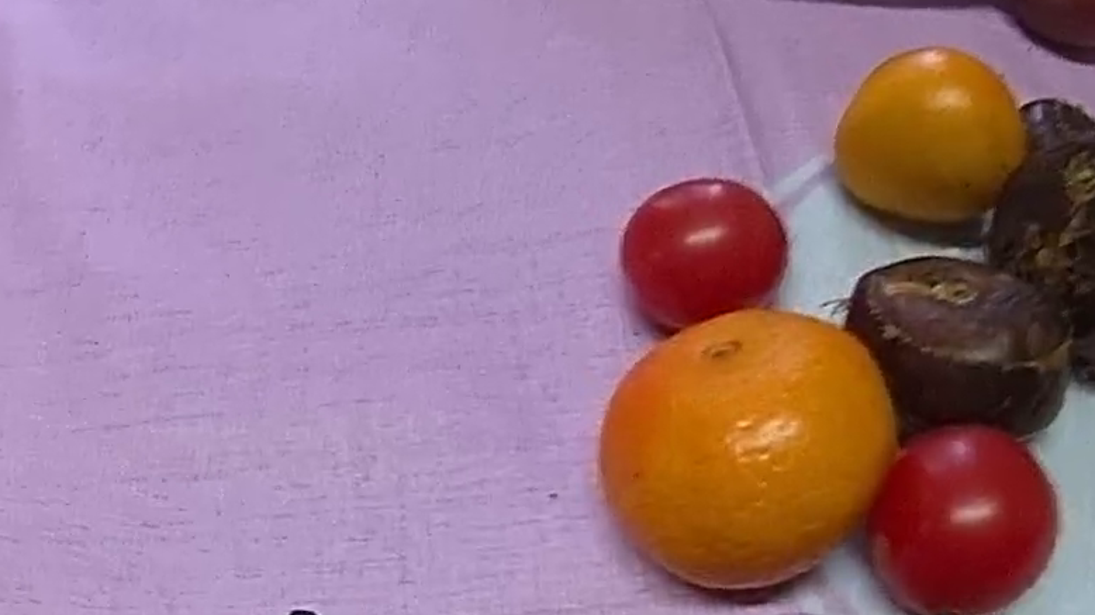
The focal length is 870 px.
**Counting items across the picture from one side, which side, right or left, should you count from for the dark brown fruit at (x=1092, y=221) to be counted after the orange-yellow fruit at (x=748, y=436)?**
left

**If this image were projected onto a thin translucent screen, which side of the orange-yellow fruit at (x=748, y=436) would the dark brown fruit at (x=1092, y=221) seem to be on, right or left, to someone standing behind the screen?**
left

